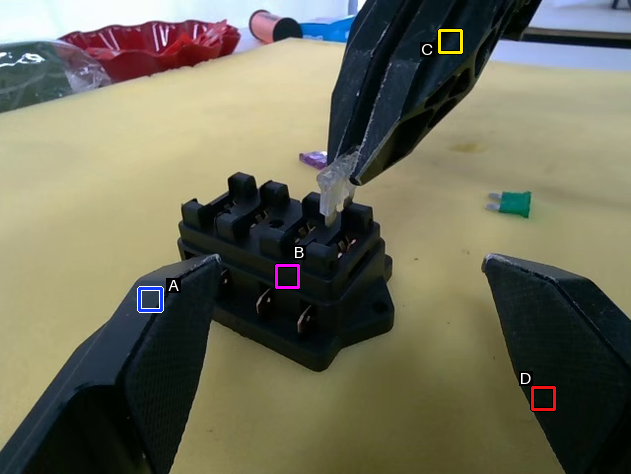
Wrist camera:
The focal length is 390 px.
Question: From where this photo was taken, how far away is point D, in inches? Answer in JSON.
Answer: {"answer_in": 3.0}

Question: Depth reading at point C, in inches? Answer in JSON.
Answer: {"answer_in": 3.5}

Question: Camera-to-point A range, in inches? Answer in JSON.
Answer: {"answer_in": 2.7}

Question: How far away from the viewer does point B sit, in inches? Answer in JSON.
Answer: {"answer_in": 4.6}

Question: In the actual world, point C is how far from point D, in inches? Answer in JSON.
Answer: {"answer_in": 3.1}

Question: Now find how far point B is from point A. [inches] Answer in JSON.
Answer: {"answer_in": 2.0}

